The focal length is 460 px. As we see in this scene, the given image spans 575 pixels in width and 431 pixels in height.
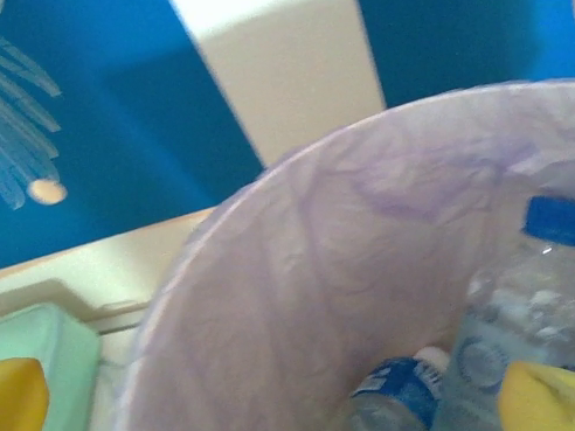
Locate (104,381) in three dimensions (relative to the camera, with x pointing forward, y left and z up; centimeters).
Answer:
(55.5, 22.7, -20.6)

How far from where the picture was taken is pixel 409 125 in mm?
223

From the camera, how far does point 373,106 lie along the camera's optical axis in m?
0.401

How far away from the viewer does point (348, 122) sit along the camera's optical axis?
16.26 inches

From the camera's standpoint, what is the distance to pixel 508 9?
34.1 centimetres

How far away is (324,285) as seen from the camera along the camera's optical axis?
26.2cm

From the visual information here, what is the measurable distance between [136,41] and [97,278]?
1.138ft

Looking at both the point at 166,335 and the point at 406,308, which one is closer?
the point at 166,335

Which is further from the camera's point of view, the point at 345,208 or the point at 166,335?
the point at 345,208

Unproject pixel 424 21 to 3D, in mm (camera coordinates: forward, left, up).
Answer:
(345, -102, 144)

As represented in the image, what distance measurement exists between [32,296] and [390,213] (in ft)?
1.831

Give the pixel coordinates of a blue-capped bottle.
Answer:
(535,311)

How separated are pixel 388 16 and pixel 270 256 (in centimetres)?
21.7

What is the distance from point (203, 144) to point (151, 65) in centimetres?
8.8

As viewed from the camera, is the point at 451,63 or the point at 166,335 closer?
the point at 166,335

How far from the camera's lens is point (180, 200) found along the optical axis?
0.483 m

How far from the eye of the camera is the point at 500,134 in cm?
21.7

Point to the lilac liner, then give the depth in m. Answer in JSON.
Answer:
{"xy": [281, 311], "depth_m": 0.245}

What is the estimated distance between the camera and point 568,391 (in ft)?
0.257
